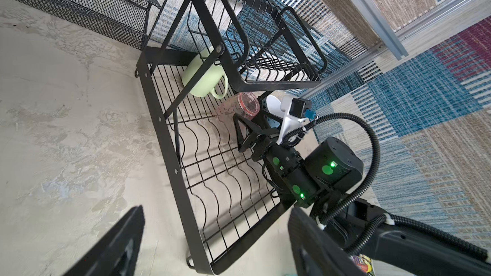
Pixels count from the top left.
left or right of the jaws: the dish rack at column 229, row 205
right

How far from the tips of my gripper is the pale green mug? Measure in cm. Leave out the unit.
36.3

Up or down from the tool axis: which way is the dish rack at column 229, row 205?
down

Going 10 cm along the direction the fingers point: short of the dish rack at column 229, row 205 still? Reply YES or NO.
YES.

